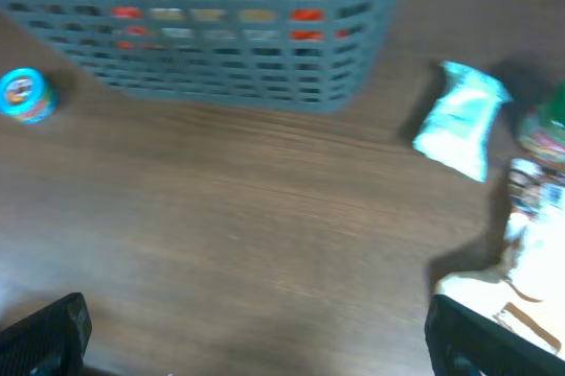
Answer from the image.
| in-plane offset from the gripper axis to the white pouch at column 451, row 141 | 7.7 inches to the right, then 1.2 inches down |
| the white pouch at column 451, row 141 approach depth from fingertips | 10.4 inches |
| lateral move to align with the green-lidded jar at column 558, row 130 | 11.0 inches to the right |
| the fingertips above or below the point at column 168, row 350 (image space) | above |
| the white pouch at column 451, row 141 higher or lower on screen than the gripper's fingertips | higher |
